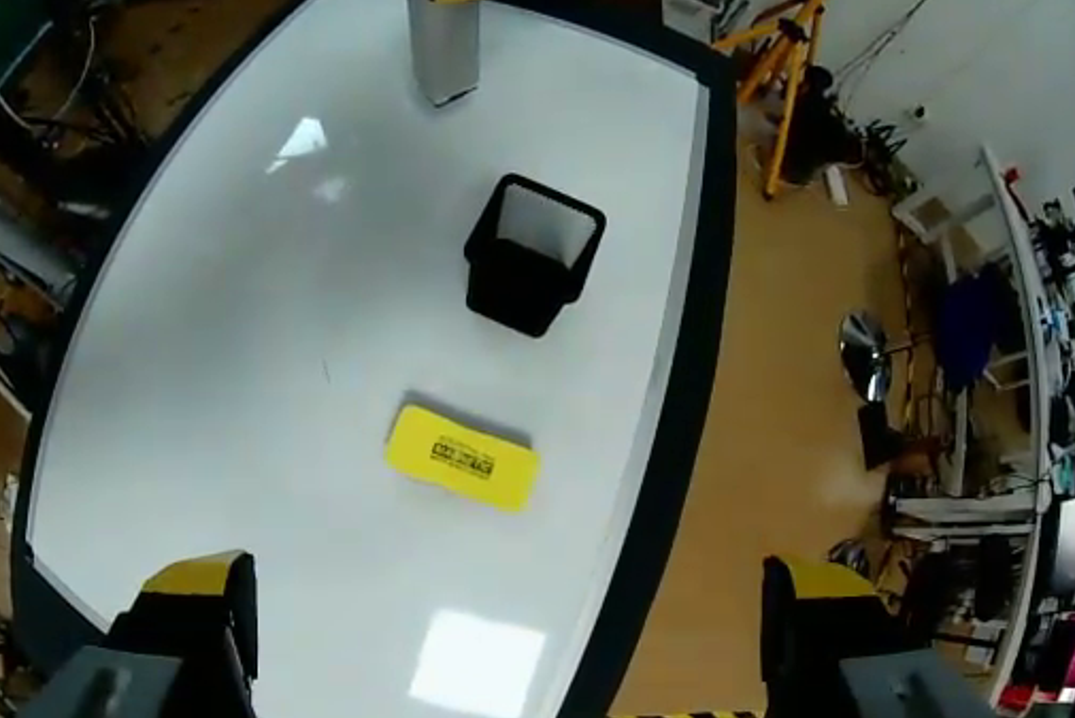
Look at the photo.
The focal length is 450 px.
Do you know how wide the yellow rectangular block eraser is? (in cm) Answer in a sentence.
I'd put it at 4.6 centimeters.

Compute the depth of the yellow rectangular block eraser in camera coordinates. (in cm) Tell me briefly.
Close to 31.8 centimeters.

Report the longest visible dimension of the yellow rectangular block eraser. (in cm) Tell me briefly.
Maybe 10.7 centimeters.

